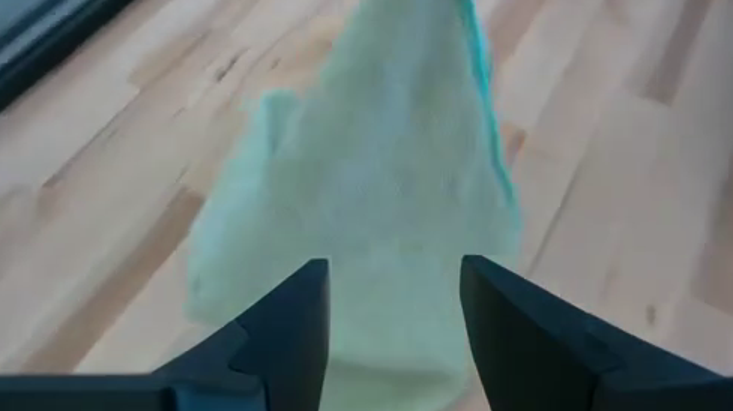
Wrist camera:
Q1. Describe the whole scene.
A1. A pale green cloth with a brighter teal edge lies on a light wooden surface made of joined strips. Two dark gripper fingers reach in from the bottom of the view, on either side of the cloth's lower part. The image is blurry, and a dark object shows in the top left corner.

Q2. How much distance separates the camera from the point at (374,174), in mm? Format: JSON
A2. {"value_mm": 367}

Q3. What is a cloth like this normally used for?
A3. It is normally used for wiping or drying things.

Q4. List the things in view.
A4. Cloth, wooden surface, two gripper fingers, dark object in the corner

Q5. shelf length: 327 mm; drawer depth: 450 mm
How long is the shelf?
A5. The shelf is 327 mm long.

